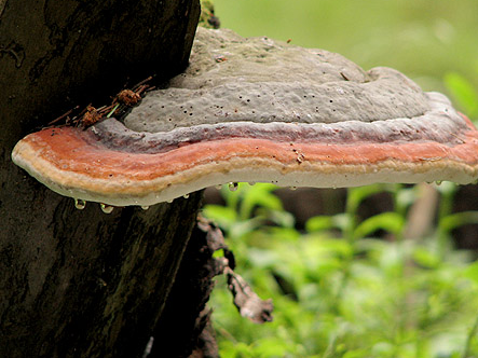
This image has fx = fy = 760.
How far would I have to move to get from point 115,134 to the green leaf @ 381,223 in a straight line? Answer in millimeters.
Best guess: 213 millimeters.
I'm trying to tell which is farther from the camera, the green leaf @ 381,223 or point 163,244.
That's the green leaf @ 381,223.
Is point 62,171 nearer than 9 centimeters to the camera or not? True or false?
False
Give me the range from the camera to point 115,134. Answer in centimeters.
Maybe 17.2 centimeters.
